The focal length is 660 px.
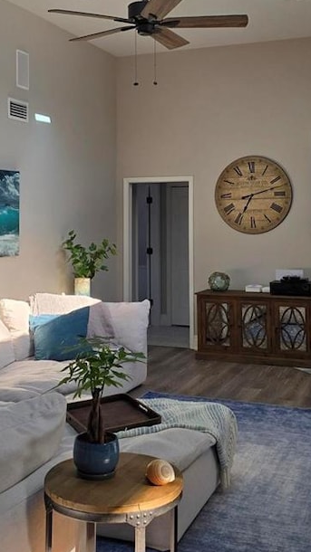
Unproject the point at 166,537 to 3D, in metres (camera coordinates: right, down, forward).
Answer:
(0.05, 1.15, 3.09)

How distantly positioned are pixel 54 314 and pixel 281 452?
2171mm

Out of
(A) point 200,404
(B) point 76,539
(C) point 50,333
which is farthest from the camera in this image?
(C) point 50,333

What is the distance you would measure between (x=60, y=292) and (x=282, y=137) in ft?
9.46

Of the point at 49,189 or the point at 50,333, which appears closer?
the point at 50,333

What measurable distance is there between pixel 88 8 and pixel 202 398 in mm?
3523

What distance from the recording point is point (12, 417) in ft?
7.72

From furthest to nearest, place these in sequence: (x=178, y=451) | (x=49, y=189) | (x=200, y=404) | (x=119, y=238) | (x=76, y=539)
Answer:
(x=119, y=238), (x=49, y=189), (x=200, y=404), (x=178, y=451), (x=76, y=539)

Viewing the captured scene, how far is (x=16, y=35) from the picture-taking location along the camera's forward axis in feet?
18.3

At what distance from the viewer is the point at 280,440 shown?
4578mm

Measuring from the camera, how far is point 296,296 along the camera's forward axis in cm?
657

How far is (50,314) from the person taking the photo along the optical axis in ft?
18.1

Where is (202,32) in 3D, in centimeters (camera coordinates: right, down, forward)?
(49, -253, 659)

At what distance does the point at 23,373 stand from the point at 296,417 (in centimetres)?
203

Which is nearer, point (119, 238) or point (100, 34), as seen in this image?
point (100, 34)

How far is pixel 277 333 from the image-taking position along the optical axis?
6699 millimetres

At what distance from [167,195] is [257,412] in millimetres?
4728

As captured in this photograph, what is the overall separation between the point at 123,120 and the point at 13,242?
2735 mm

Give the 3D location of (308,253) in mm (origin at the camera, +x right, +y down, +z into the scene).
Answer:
(1620, -243, 7017)

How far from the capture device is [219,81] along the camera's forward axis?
7.23m

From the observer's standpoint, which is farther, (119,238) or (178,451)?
(119,238)

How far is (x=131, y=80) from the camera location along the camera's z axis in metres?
7.64

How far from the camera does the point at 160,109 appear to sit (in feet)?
24.8
